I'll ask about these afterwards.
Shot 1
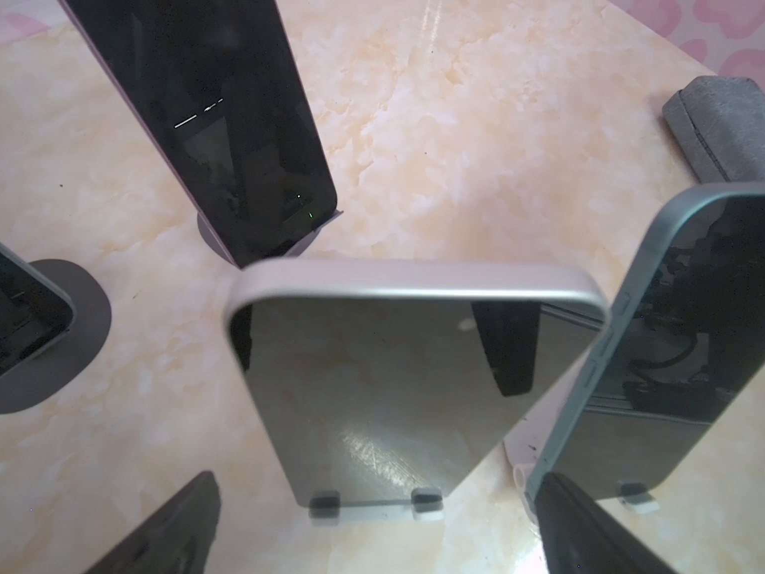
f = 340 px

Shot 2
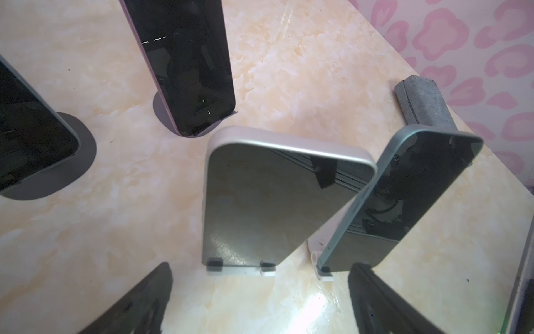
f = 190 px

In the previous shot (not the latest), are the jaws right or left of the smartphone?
left
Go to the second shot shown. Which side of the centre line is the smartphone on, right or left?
left
